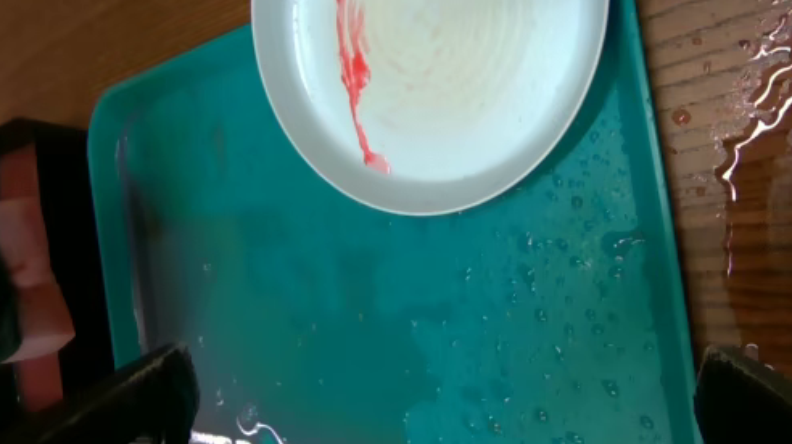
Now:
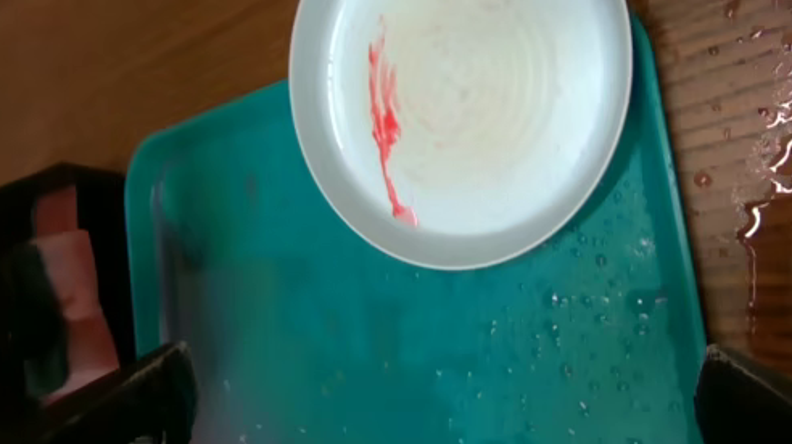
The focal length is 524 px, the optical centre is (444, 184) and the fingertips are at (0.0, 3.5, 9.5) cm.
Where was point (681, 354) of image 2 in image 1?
[657, 295]
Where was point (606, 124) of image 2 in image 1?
[581, 61]
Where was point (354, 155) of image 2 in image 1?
[323, 101]
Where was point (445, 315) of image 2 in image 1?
[419, 263]
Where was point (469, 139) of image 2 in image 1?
[441, 80]
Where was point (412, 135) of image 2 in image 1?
[383, 78]
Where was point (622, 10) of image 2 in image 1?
out of view
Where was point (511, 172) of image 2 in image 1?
[484, 114]
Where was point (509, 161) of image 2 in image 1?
[483, 102]
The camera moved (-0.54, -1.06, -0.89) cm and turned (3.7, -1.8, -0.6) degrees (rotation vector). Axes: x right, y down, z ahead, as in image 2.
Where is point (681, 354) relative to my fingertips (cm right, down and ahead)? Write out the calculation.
Match in image 1: (657, 295)
Lens distortion: small
With the camera's turn undone = (657, 295) rotated by (-3.7, 1.8, 0.6) degrees = (679, 335)
Shift in y = 335 - 354 = -19 px
Pixels from centre = 335 - 184 = 151 px
Depth = (focal length * move down - pixels from centre * move ahead) / shift = (524 * (-1.06) - 151 * (-0.89)) / (-19) = (-555.44 - (-134.39)) / (-19) = -421.05 / (-19) = 22.2 cm
Right of the camera = (x - centre x) * depth / focal length = (681 - 444) * 22.2 / 524 = 10.0 cm
Down from the camera = (y - centre y) * depth / focal length = (354 - 184) * 22.2 / 524 = 7.2 cm
Offset = (right, down, depth) - fingertips = (10.0, 7.2, 22.2) - (0.0, 3.5, 9.5) = (10.0, 3.7, 12.7) cm
Between the fingers? no
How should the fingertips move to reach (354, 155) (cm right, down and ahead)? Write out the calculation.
Match in image 1: (323, 101)
Lens distortion: small
With the camera's turn undone = (323, 101) rotated by (-3.7, 1.8, 0.6) degrees = (342, 135)
Shift in y = 135 - 155 = -20 px
Pixels from centre = 135 - 184 = -49 px
Depth = (focal length * move down - pixels from centre * move ahead) / shift = (524 * (-1.06) - (-49) * (-0.89)) / (-20) = (-555.44 - 43.61) / (-20) = -599.05 / (-20) = 30.0 cm
Right of the camera = (x - centre x) * depth / focal length = (354 - 444) * 30.0 / 524 = -5.2 cm
Down from the camera = (y - centre y) * depth / focal length = (155 - 184) * 30.0 / 524 = -1.7 cm
Offset = (right, down, depth) - fingertips = (-5.2, -1.7, 30.0) - (0.0, 3.5, 9.5) = (-5.2, -5.2, 20.5) cm
Between the fingers? no
